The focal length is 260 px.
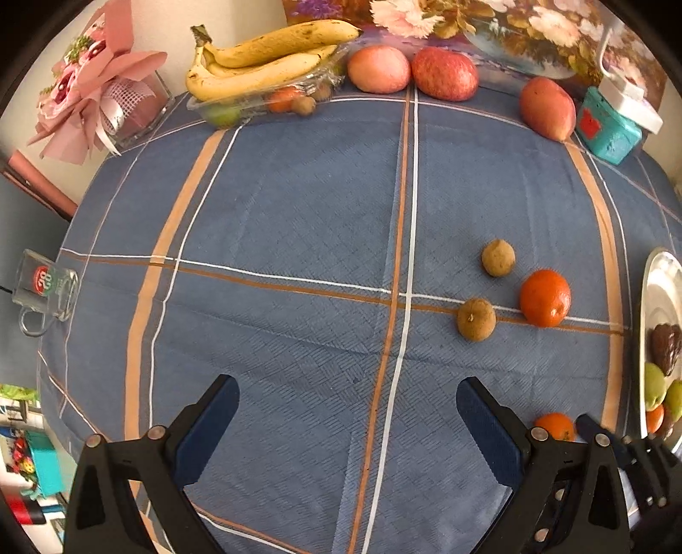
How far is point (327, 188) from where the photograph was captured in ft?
0.648

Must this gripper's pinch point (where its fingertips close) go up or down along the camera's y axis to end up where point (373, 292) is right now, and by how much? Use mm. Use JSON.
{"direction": "up", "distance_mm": 39}

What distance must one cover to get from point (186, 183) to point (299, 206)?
0.151 meters

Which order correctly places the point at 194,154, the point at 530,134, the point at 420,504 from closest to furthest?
the point at 420,504 → the point at 530,134 → the point at 194,154

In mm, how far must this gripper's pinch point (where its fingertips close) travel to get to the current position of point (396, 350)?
43

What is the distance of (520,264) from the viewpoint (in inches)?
6.32

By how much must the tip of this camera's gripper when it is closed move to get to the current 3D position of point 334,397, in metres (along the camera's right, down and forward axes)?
(-0.006, 0.026, 0.025)

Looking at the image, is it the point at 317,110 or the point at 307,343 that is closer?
the point at 307,343

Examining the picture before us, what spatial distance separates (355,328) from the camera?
16.6 centimetres

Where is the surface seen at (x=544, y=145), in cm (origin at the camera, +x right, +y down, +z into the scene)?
(21.7, -16.8, 18.3)

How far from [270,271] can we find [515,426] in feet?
0.572

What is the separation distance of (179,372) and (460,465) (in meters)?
0.217

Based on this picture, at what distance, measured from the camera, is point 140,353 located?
0.182 metres

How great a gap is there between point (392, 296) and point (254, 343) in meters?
0.099

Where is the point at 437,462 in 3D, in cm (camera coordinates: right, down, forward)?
(5.9, 10.3, 13.5)

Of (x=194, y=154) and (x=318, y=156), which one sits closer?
(x=318, y=156)

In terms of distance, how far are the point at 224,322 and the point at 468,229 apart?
0.631 feet

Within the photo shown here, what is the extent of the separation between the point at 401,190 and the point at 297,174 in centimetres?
9.0

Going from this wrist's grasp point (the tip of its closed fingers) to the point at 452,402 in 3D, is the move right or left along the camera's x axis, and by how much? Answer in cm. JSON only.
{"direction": "right", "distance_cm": 6.8}

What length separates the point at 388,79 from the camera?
0.674 feet

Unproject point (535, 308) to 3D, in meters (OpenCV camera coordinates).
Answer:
(0.119, 0.006, 0.132)

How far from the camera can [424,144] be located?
0.196 m

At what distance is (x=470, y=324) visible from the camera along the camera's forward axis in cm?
14.1

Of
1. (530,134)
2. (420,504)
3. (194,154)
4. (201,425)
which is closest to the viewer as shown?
(201,425)

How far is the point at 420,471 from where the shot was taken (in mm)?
135

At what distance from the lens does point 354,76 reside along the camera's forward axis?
212 millimetres

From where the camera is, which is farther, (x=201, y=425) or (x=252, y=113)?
(x=252, y=113)
